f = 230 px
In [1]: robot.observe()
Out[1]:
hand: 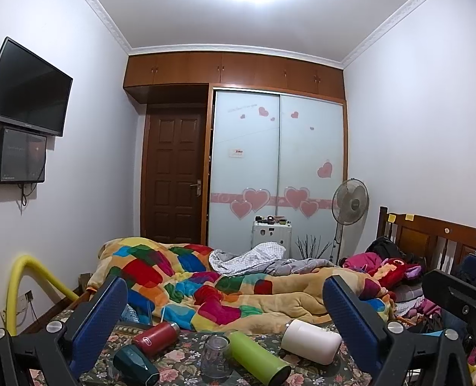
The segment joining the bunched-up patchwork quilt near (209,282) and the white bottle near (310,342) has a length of sixty-six centimetres.
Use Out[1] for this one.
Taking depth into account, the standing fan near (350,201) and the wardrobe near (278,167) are eighty-four centimetres apart.
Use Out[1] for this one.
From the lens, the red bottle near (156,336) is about forty-four centimetres away.
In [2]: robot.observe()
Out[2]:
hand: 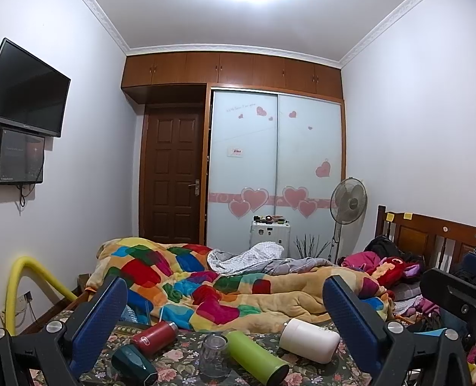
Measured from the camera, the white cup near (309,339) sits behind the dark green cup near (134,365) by ten centimetres.
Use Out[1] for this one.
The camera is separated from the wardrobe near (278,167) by two hundred forty-three centimetres.
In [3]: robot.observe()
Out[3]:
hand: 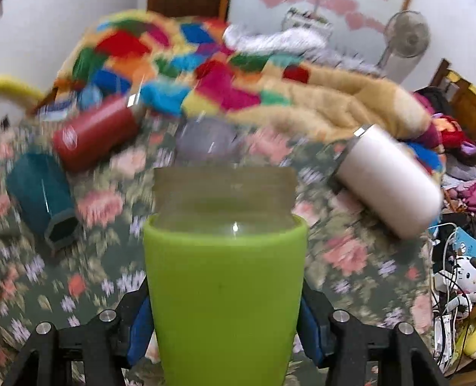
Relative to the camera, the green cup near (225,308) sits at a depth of seven centimetres.
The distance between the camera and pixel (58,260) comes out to eighteen centimetres.
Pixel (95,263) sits nineteen centimetres from the camera.
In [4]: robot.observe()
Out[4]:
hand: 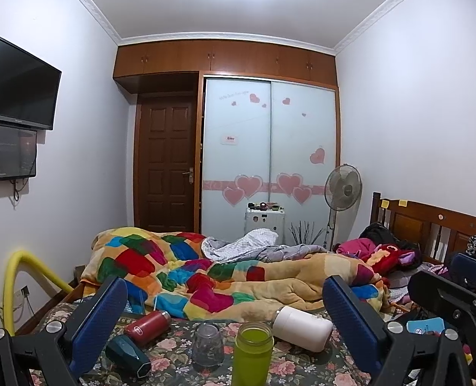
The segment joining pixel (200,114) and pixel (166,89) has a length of eighty-seven centimetres.
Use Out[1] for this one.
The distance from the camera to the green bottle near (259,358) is thirty-nine centimetres.
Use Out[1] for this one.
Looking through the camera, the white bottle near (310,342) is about forty-two centimetres away.
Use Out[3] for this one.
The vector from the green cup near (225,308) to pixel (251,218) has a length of three centimetres.
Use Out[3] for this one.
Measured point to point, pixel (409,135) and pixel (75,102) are ninety-seven centimetres apart.
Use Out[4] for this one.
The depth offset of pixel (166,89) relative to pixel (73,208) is one hundred eleven centimetres.
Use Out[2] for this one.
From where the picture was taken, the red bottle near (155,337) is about forty-four centimetres away.
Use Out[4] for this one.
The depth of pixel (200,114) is two hundred twenty-eight centimetres.
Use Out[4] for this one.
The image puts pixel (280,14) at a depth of one hundred seventy-three centimetres.
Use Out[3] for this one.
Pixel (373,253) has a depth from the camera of twenty-three centimetres.
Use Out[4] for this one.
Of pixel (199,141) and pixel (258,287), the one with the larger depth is pixel (199,141).
